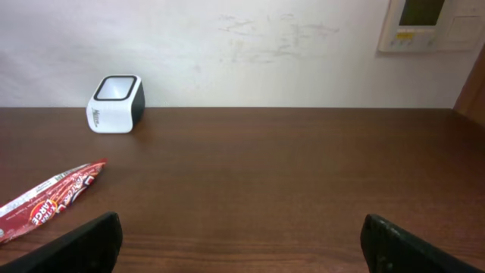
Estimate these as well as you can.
Along the gripper's pointing direction, would the red snack packet lie beyond a 0.3 meters advance?
Answer: No.
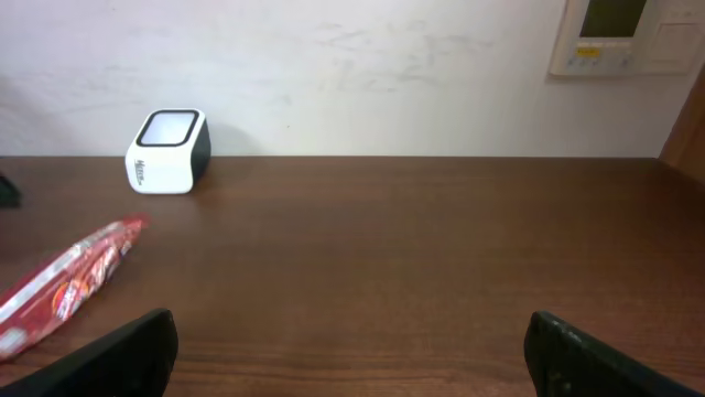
Along the gripper's pointing direction, would the red snack packet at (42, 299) lie beyond a 0.4 meters advance?
Answer: No.
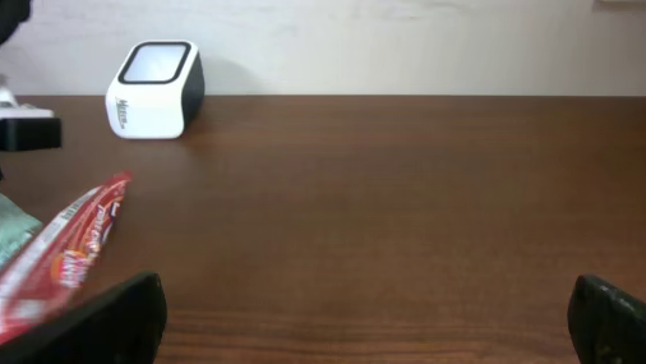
Along the gripper's pointing direction, would the red snack packet lie beyond a 0.1 meters advance?
Answer: Yes.
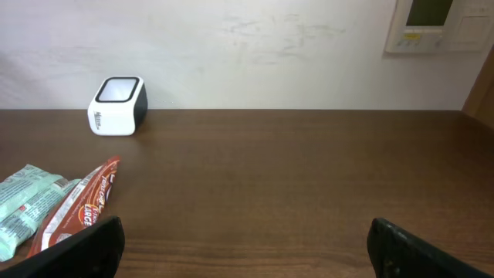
Along the gripper's pointing direction, would the red snack packet lie beyond a 0.4 meters advance?
Answer: No.
